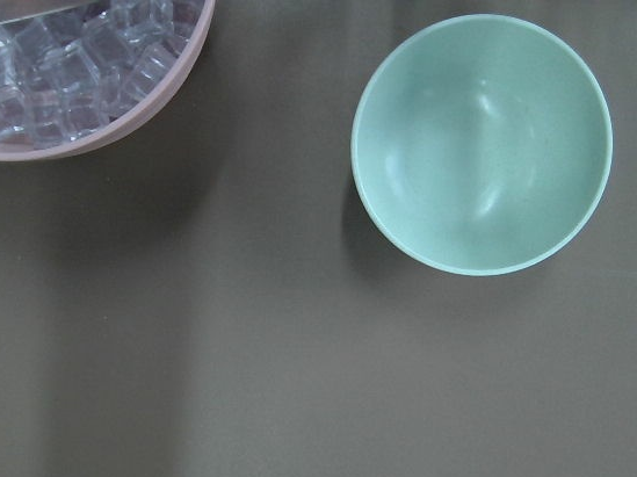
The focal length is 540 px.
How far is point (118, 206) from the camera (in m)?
0.340
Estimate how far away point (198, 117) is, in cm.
33.7
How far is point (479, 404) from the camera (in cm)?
34.0
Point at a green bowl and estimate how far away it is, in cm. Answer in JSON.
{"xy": [480, 142], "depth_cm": 32.8}
